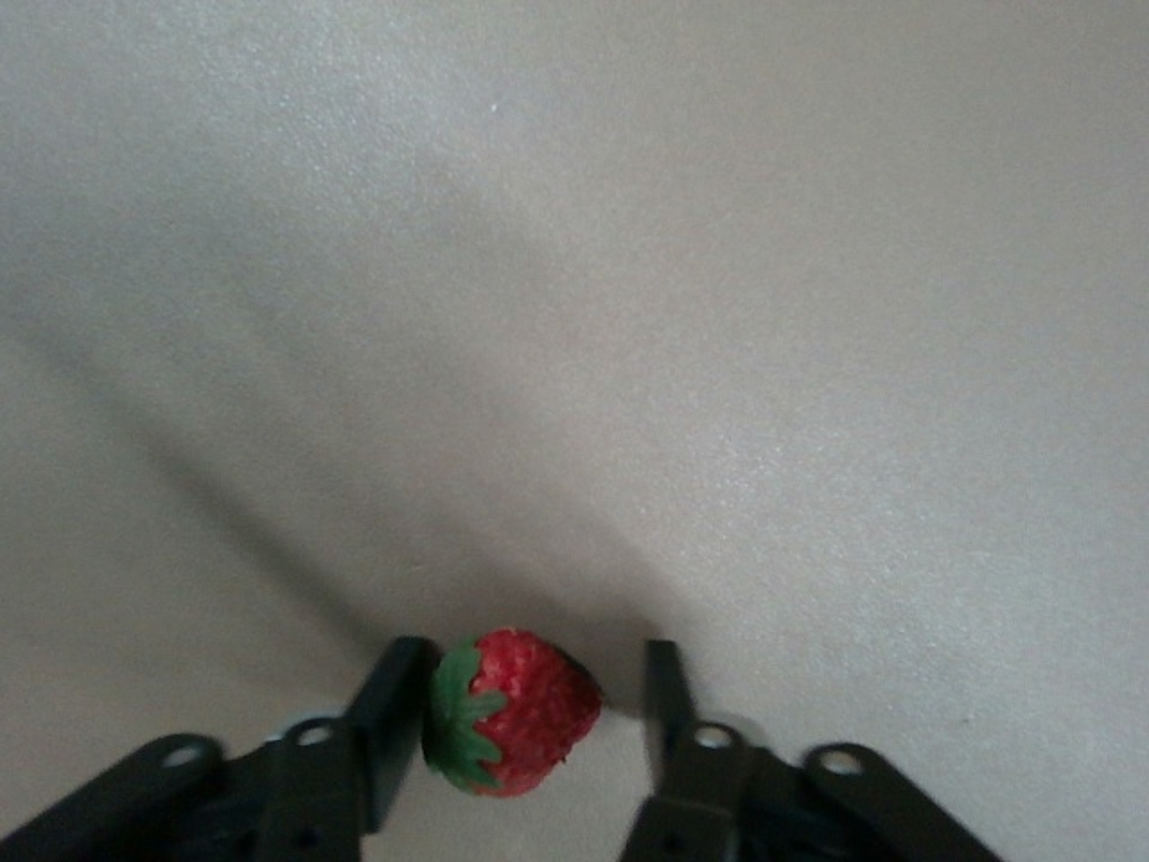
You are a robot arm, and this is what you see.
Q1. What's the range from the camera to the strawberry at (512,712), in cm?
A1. ~13.0 cm

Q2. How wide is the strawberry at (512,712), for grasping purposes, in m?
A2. ~0.030 m

